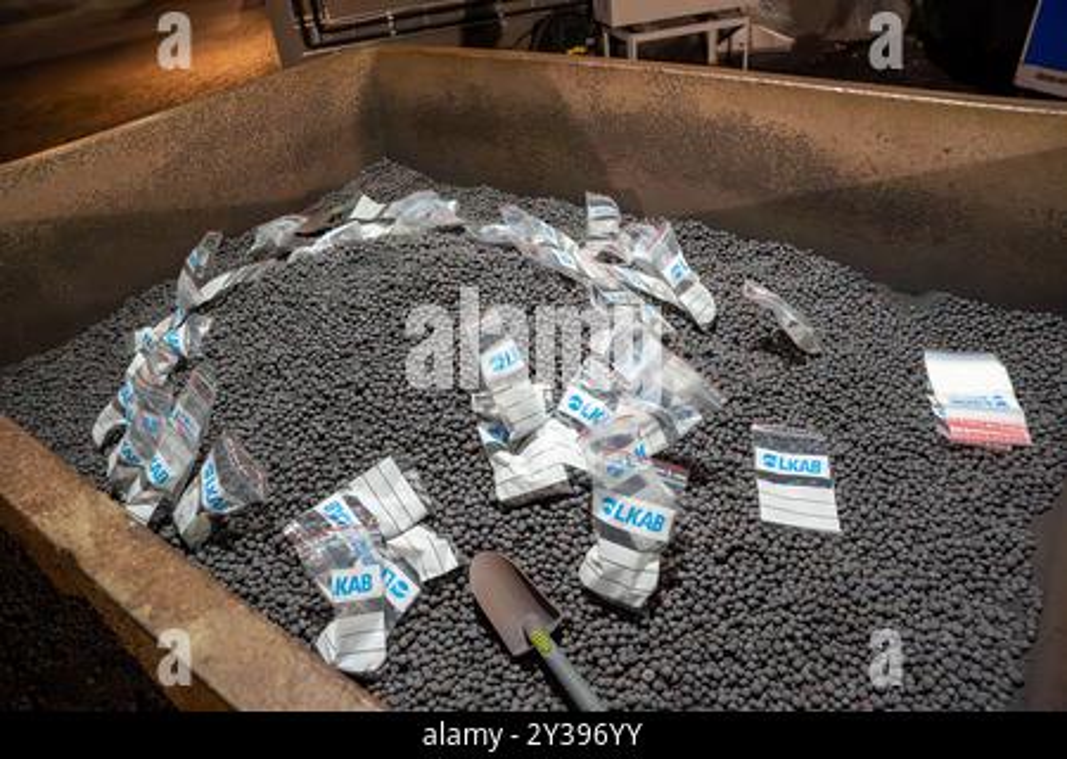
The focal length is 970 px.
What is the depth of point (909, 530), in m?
1.127
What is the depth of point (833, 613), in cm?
105.4
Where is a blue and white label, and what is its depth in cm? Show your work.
Location: (634, 515)
Endpoints: (596, 501), (672, 527)
Span in pixels = √((672 - 596)² + (527 - 501)²) = 80 px
Actual span ≈ 8.9 cm
Distance = focal length · actual span / span in pixels = 970 · 8.9 / 80 = 107.9 cm
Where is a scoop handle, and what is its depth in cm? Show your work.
Location: (565, 672)
Endpoints: (532, 632), (596, 710)
Span in pixels = √((596 - 532)² + (710 - 632)²) = 101 px
Actual span ≈ 10.2 cm
Distance = focal length · actual span / span in pixels = 970 · 10.2 / 101 = 98.0 cm
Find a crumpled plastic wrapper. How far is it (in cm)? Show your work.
Location: (219, 489)
Endpoints: (181, 537), (247, 451)
Span in pixels = √((247 - 181)² + (537 - 451)²) = 108 px
Actual span ≈ 12.7 cm
Distance = focal length · actual span / span in pixels = 970 · 12.7 / 108 = 114.1 cm
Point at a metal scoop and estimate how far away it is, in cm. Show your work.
Location: (525, 622)
Endpoints: (477, 556), (596, 710)
Span in pixels = √((596 - 477)² + (710 - 556)²) = 195 px
Actual span ≈ 21.1 cm
Distance = focal length · actual span / span in pixels = 970 · 21.1 / 195 = 105.0 cm
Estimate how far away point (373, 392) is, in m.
1.253
